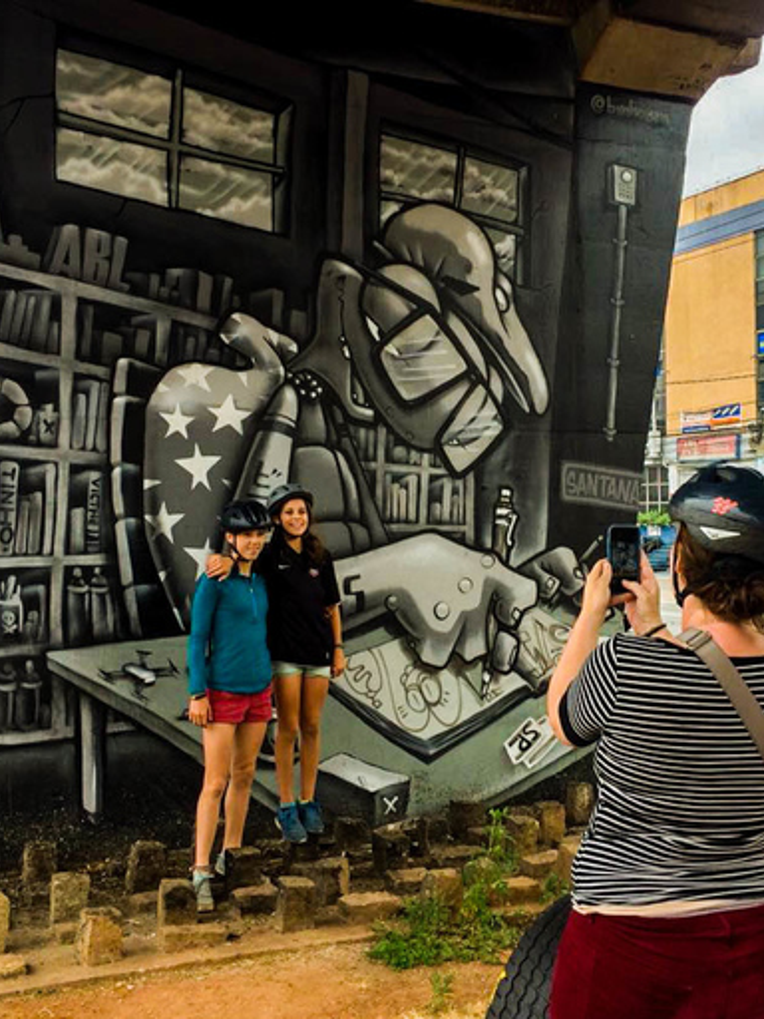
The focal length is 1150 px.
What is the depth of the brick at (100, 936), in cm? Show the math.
Endpoints: (99, 908), (99, 965)
True size ≈ 22.2 cm
Apparent size = 965 - 908 = 57 px
Distance from the camera = focal length · true size / apparent size = 1150 · 22.2 / 57 = 447.9 cm
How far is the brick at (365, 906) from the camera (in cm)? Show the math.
Endpoints: (338, 909), (401, 904)
True size ≈ 27.9 cm
Apparent size = √((401 - 338)² + (909 - 904)²) = 63 px
Distance from the camera = focal length · true size / apparent size = 1150 · 27.9 / 63 = 509.3 cm
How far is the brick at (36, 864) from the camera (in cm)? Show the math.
Endpoints: (39, 840), (39, 888)
True size ≈ 21.6 cm
Apparent size = 888 - 840 = 48 px
Distance from the camera = focal length · true size / apparent size = 1150 · 21.6 / 48 = 517.5 cm
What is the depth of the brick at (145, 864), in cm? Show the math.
Endpoints: (144, 840), (144, 892)
True size ≈ 24.0 cm
Apparent size = 892 - 840 = 52 px
Distance from the camera = focal length · true size / apparent size = 1150 · 24.0 / 52 = 530.8 cm
